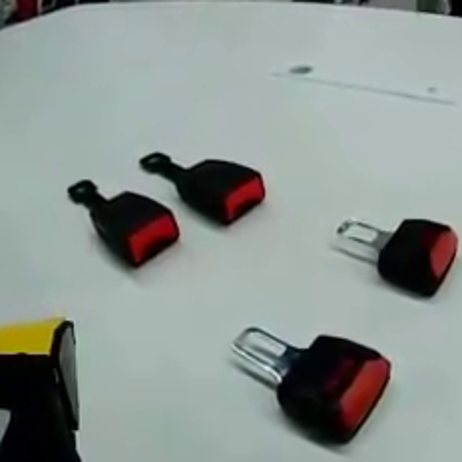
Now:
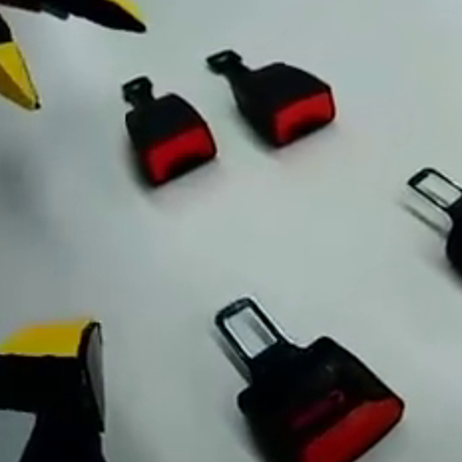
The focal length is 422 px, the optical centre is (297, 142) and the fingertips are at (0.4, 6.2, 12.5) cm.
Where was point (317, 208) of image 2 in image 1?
[273, 261]
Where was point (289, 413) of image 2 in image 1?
[322, 380]
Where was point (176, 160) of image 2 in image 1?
[150, 244]
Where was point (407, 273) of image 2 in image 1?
[352, 291]
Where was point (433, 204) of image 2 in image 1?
[359, 243]
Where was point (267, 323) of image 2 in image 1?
[275, 339]
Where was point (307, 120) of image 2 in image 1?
[247, 201]
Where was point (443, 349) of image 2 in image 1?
[398, 332]
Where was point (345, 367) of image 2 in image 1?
[347, 347]
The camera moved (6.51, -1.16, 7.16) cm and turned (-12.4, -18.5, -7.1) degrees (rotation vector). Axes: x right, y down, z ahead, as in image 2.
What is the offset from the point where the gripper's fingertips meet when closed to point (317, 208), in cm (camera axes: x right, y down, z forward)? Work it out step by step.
Match in image 1: (273, 261)
Lens distortion: small
With the camera's turn undone = (273, 261) rotated by (12.4, 18.5, 7.1) degrees = (401, 173)
Disparity in x = 401 - 317 = 84 px
Pixels from centre = 401 - 297 = 104 px
Depth = (focal length · move right - pixels from centre · move ahead) / disparity = (422 · 6.51 - 104 · 7.16) / 84 = (2747.22 - 744.64) / 84 = 2002.58 / 84 = 23.8 cm
Right of the camera = (x - centre x) · depth / focal length = (317 - 297) · 23.8 / 422 = 1.1 cm
Down from the camera = (y - centre y) · depth / focal length = (208 - 142) · 23.8 / 422 = 3.7 cm
Offset = (right, down, depth) - fingertips = (1.1, 3.7, 23.8) - (0.4, 6.2, 12.5) = (0.7, -2.5, 11.3) cm
Between the fingers? no
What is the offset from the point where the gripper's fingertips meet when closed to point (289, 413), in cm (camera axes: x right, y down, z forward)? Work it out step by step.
Match in image 1: (322, 380)
Lens distortion: significant, but it mostly cancels in the depth
With the camera's turn undone = (322, 380) rotated by (12.4, 18.5, 7.1) degrees = (433, 291)
Disparity in x = 433 - 289 = 144 px
Pixels from centre = 433 - 297 = 136 px
Depth = (focal length · move right - pixels from centre · move ahead) / disparity = (422 · 6.51 - 136 · 7.16) / 144 = (2747.22 - 973.76) / 144 = 1773.46 / 144 = 12.3 cm
Right of the camera ≈ -0.3 cm
Down from the camera ≈ 9.2 cm
Offset = (right, down, depth) - fingertips = (-0.3, 9.2, 12.3) - (0.4, 6.2, 12.5) = (-0.7, 3.0, -0.2) cm
Between the fingers? no
